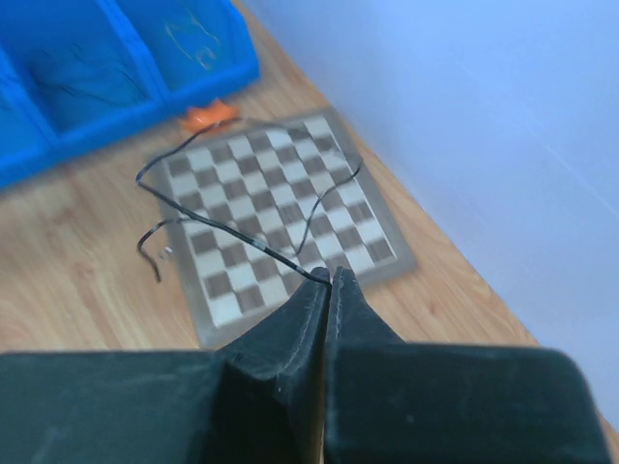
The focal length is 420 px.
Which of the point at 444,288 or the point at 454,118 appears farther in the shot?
the point at 444,288

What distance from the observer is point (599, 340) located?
43.0 centimetres

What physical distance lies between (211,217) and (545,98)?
407 mm

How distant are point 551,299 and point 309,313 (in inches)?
18.29

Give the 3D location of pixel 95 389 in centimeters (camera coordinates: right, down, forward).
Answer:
(-1.7, 1.2, 3.4)

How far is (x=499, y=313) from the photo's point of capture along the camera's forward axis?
0.539 meters

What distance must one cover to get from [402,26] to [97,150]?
0.456m

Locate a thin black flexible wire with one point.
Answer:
(229, 230)

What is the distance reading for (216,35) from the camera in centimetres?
70.1

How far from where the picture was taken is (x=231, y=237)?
0.545 meters

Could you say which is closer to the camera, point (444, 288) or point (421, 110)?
point (421, 110)

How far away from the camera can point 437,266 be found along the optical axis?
22.25 inches

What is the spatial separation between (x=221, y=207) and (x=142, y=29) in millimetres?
380

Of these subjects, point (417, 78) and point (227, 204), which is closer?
point (417, 78)

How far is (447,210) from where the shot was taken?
1.808 feet

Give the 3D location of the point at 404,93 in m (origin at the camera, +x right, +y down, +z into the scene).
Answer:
(0.119, -0.173, 0.506)

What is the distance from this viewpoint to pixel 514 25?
1.107ft

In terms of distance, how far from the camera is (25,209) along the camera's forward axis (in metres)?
0.577
